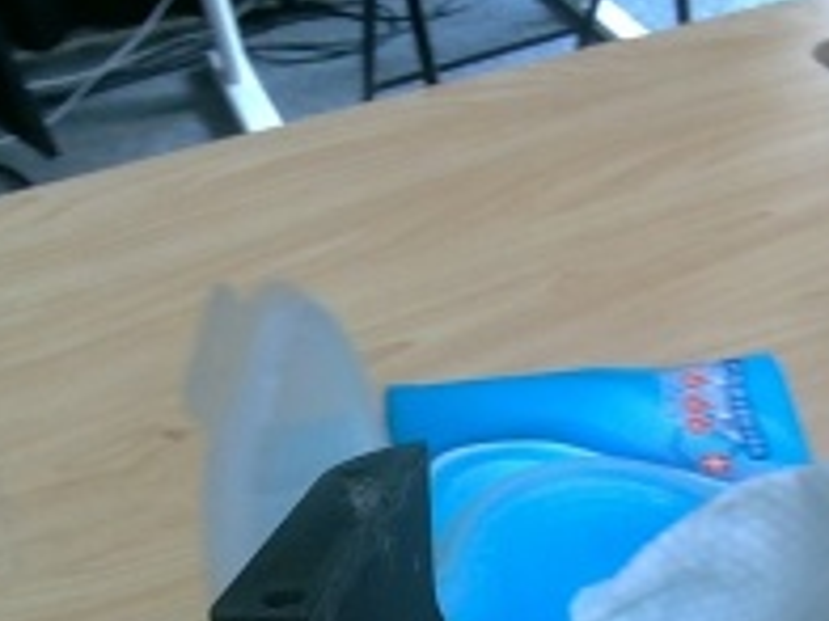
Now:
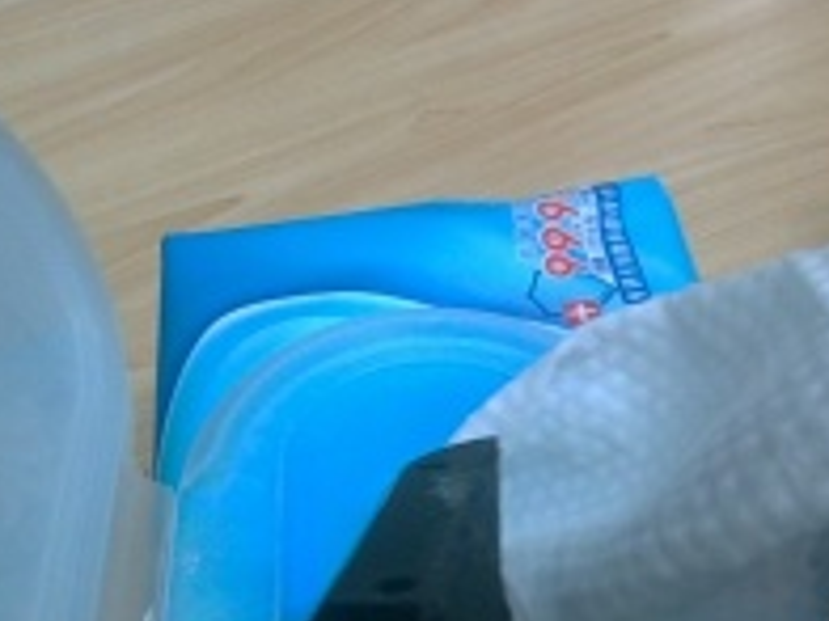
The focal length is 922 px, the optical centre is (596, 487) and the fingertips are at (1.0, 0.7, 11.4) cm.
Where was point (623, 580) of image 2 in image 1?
out of view
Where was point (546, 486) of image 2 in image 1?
[697, 599]
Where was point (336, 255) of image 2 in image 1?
[523, 409]
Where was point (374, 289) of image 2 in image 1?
[554, 438]
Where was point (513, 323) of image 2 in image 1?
[663, 470]
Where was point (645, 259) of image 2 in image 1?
[764, 421]
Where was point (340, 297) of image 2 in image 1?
[530, 444]
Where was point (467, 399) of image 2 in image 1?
[638, 531]
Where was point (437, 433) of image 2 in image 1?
[610, 555]
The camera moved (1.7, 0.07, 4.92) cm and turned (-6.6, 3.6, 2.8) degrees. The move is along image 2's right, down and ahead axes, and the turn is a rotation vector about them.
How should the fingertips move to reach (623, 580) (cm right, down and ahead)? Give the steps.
Match in image 1: out of view, so can't triangulate
Depth ~ 9.3 cm
Right of the camera = (x - centre x) * depth / focal length = (623 - 596) * 9.3 / 922 = 0.3 cm
Down from the camera = (y - centre y) * depth / focal length = (580 - 487) * 9.3 / 922 = 0.9 cm
Offset = (right, down, depth) - fingertips = (0.3, 0.9, 9.3) - (1.0, 0.7, 11.4) = (-0.7, 0.2, -2.1) cm
Between the fingers? yes
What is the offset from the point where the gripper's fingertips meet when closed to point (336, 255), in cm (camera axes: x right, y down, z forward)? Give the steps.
Match in image 1: (523, 409)
Lens distortion: small
Without the rotation = (523, 409) rotated by (6.6, -3.6, -2.8) degrees = (456, 305)
Disparity in x = 456 - 336 = 120 px
Pixels from centre = 456 - 596 = -140 px
Depth = (focal length * move right - pixels from centre * move ahead) / disparity = (922 * 1.7 - (-140) * 4.92) / 120 = (1567.4 - (-688.8)) / 120 = 2256.2 / 120 = 18.8 cm
Right of the camera = (x - centre x) * depth / focal length = (336 - 596) * 18.8 / 922 = -5.3 cm
Down from the camera = (y - centre y) * depth / focal length = (255 - 487) * 18.8 / 922 = -4.7 cm
Offset = (right, down, depth) - fingertips = (-5.3, -4.7, 18.8) - (1.0, 0.7, 11.4) = (-6.3, -5.4, 7.4) cm
Between the fingers? no
